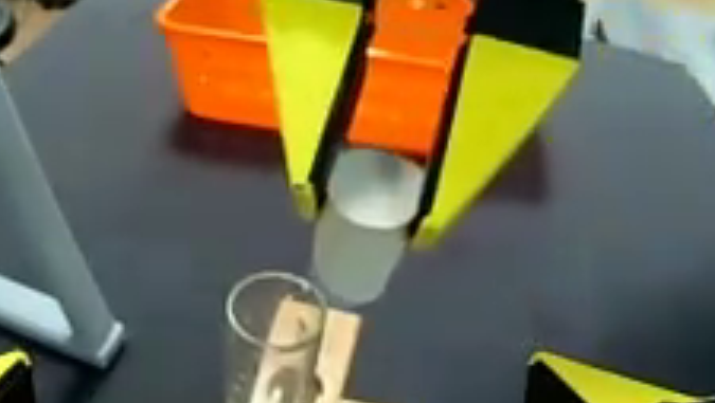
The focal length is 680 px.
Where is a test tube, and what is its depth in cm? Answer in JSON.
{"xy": [373, 188], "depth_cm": 12.3}
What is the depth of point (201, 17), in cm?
57.4
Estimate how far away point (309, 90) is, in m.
0.123
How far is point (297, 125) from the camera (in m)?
0.122
